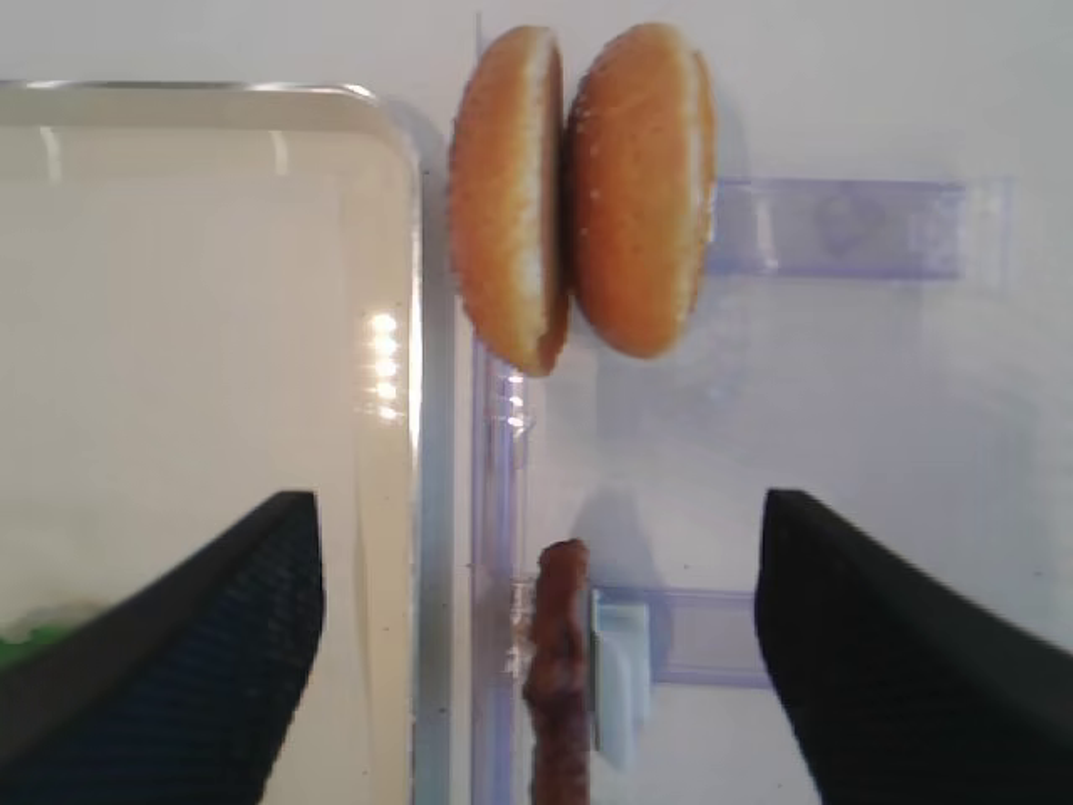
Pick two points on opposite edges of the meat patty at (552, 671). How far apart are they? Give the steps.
Actual size: about 1.5 cm
Endpoints: (528, 671), (585, 671)
Apparent size = 585 - 528 = 57 px
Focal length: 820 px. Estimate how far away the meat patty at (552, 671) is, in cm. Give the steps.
Depth = focal length * actual size / apparent size = 820 * 1.5 / 57 = 21.6 cm
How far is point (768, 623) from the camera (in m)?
0.117
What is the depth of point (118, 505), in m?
0.308
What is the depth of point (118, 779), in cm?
6.7
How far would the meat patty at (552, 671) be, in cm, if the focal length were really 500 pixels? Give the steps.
Depth = focal length * actual size / apparent size = 500 * 1.5 / 57 = 13.2 cm
